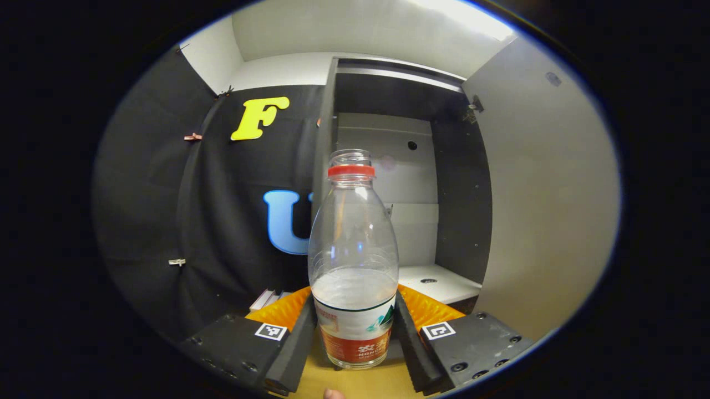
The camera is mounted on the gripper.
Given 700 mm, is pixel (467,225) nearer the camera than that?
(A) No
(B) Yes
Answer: (B) Yes
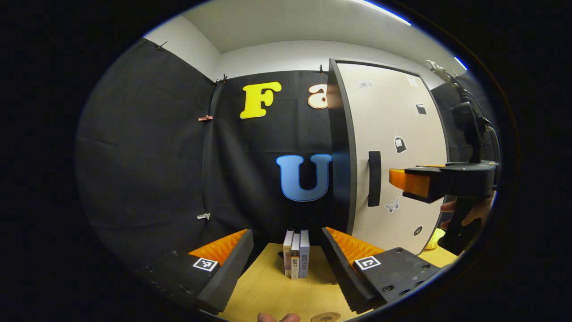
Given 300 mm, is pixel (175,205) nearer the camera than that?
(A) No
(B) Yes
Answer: (A) No
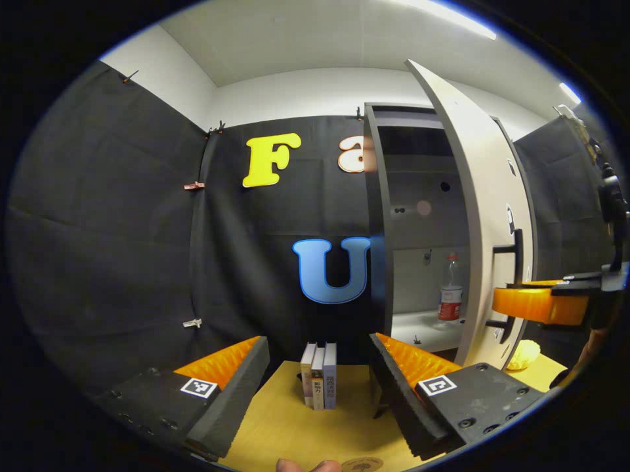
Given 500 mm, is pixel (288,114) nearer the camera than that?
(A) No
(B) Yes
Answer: (A) No
